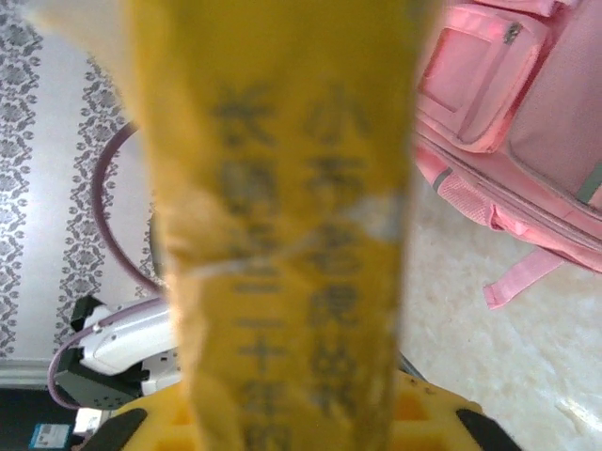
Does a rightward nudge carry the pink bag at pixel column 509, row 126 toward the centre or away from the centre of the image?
away from the centre
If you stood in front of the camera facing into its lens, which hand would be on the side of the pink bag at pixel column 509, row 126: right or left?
left
